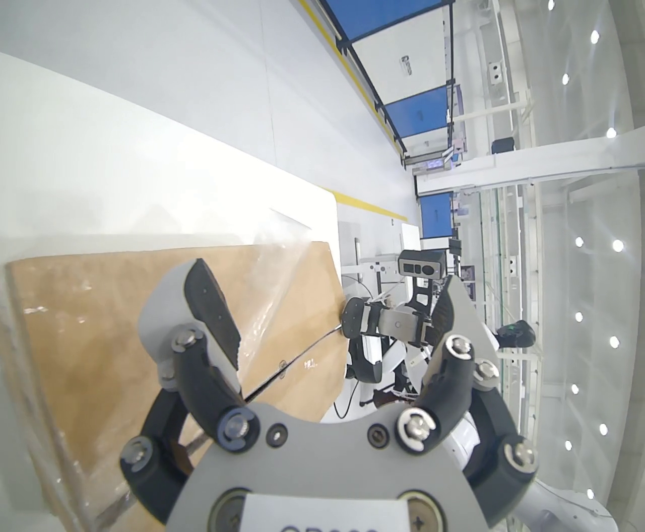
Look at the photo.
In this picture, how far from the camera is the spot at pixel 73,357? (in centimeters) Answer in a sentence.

The camera is separated from the spot at pixel 73,357 by 11 cm.

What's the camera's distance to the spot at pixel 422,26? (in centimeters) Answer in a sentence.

Relative to the camera, the spot at pixel 422,26 sits at a depth of 219 cm.

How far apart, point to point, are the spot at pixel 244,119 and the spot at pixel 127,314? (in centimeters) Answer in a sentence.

The spot at pixel 244,119 and the spot at pixel 127,314 sit about 146 cm from each other.

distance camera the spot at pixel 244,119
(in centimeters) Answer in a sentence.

From the lens, the spot at pixel 244,119 is about 128 cm away.

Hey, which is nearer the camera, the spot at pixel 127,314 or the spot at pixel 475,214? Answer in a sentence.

From the camera's viewpoint, the closer of the spot at pixel 127,314 and the spot at pixel 475,214 is the spot at pixel 127,314.

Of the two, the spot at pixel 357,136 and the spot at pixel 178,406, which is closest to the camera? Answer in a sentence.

Comparing how far the spot at pixel 357,136 and the spot at pixel 178,406 are from the camera, the nearer is the spot at pixel 178,406.

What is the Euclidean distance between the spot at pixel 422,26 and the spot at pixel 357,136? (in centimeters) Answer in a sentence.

A string stretched from the spot at pixel 422,26 to the spot at pixel 357,136 would measure 119 cm.

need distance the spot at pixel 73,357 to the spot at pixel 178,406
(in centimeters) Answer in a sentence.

The spot at pixel 178,406 lies at a distance from the spot at pixel 73,357 of about 9 cm.

